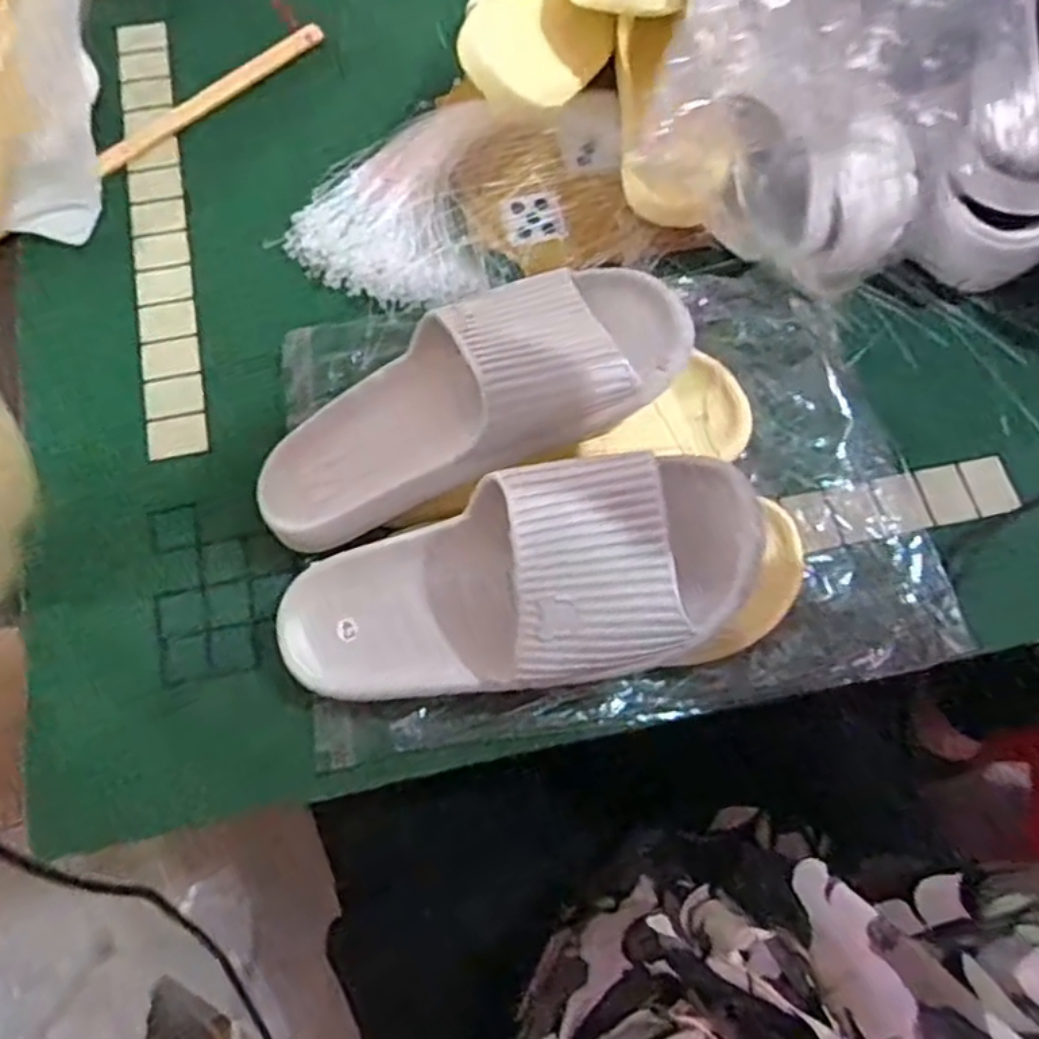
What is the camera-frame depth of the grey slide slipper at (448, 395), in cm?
49.0
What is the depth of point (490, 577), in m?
0.410
